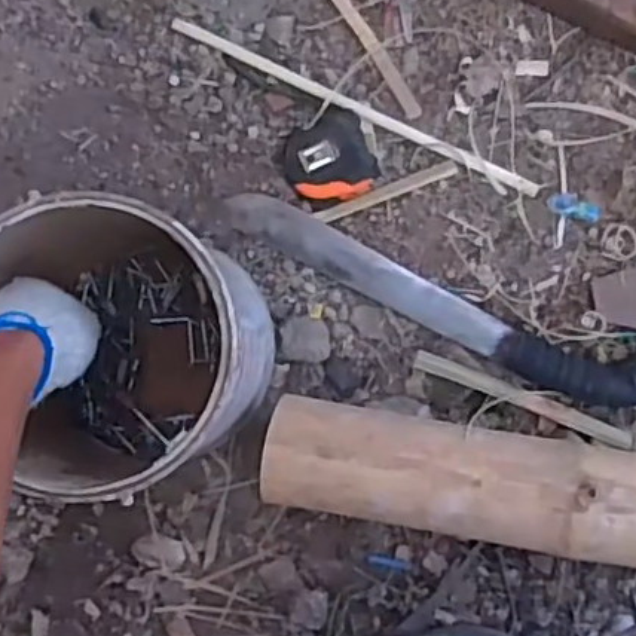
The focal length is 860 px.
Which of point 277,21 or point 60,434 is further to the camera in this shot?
point 277,21

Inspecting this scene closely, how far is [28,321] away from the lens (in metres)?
0.493

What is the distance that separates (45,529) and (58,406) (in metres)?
0.104

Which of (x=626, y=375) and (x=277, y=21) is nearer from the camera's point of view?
(x=626, y=375)

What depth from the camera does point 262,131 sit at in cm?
72.3

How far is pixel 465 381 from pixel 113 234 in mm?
305

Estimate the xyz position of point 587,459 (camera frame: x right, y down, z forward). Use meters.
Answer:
(0.189, 0.099, 0.603)

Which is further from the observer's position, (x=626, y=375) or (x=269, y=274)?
(x=269, y=274)

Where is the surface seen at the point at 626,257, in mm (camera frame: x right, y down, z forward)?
(247, -48, 680)

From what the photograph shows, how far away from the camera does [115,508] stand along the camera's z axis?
700mm

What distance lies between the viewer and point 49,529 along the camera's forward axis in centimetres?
70.6

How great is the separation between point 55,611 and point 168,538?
102 mm

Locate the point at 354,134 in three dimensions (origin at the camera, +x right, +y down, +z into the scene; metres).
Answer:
(0.030, -0.148, 0.686)

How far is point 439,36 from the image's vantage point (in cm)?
70.4

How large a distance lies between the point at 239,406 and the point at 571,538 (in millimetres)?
250

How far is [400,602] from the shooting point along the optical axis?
26.94 inches

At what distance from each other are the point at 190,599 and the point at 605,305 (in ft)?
1.320

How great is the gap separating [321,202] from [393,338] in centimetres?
12.6

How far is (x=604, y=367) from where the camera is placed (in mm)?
653

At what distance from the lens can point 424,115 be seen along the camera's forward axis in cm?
70.6

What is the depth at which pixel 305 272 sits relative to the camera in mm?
713
